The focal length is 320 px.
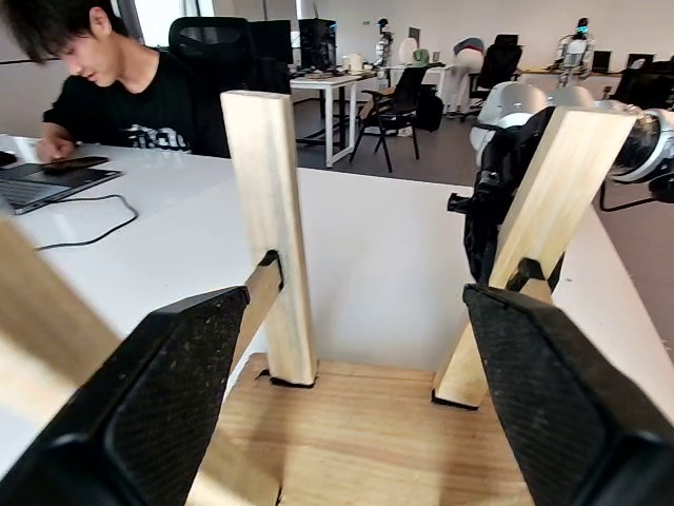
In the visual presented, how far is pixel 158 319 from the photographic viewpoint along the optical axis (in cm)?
6.6

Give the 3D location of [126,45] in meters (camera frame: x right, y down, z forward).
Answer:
(-0.534, -0.554, 0.773)

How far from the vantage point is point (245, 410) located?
0.839 ft

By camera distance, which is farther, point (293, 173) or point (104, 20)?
point (104, 20)

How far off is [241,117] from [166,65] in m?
0.93

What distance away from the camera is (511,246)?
0.19 metres

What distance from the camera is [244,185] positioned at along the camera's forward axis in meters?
0.18

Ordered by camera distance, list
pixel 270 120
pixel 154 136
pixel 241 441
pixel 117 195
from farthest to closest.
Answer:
pixel 154 136 → pixel 117 195 → pixel 241 441 → pixel 270 120

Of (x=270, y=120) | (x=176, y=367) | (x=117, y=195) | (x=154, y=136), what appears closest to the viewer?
(x=176, y=367)

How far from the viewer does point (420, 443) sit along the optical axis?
237 millimetres

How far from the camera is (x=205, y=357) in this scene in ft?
0.24

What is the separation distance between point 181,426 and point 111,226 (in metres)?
0.60

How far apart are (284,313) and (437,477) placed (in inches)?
6.04

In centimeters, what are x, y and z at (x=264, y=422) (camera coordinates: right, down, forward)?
(-6.3, 11.6, 24.8)

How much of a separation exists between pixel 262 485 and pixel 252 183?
183 millimetres

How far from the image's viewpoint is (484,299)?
8.7 centimetres

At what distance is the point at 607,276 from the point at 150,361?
1.761ft

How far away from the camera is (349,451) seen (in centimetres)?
23.2

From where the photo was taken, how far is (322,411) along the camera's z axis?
25.7 cm

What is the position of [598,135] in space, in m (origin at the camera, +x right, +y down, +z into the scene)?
(0.118, -0.064, 0.148)

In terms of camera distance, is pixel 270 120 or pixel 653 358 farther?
pixel 653 358
